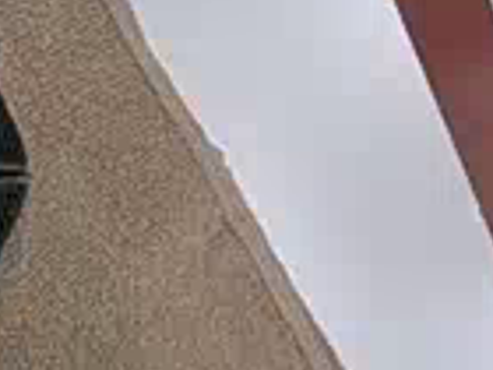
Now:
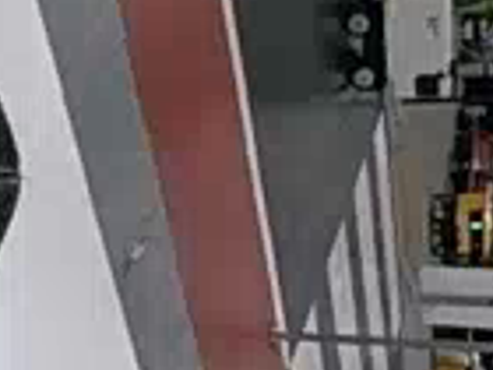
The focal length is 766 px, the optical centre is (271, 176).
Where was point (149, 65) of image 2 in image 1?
[406, 11]
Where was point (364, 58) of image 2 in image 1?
out of view
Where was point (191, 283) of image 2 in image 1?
[488, 229]
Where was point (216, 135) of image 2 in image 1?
[485, 71]
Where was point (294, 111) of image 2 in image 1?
out of view
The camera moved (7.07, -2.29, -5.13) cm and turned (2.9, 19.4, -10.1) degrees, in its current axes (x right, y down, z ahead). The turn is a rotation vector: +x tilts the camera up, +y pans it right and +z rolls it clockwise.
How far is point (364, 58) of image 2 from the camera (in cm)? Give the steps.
Match in image 1: out of view, so can't triangulate
Estimated depth: about 543.4 cm
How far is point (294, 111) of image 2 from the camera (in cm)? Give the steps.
Match in image 1: out of view, so can't triangulate
Estimated depth: about 401.3 cm
